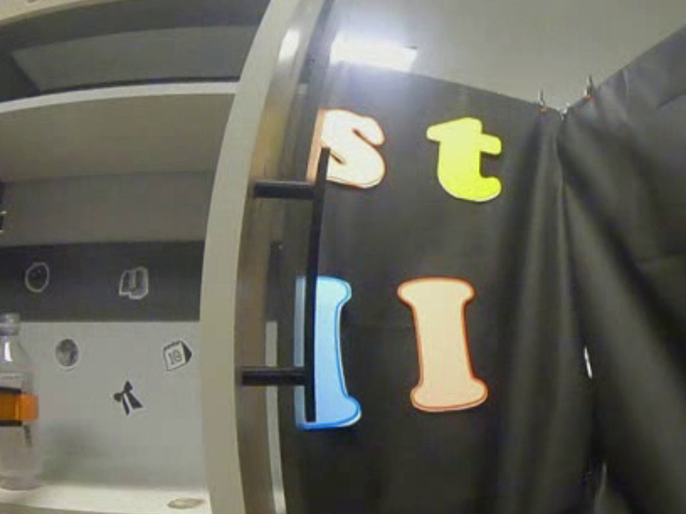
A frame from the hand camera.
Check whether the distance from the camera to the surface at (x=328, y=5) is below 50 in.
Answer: Yes.
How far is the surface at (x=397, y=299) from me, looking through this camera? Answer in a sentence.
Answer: In camera coordinates, the surface at (x=397, y=299) has a depth of 43.7 in.
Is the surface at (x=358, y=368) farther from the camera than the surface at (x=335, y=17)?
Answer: Yes.
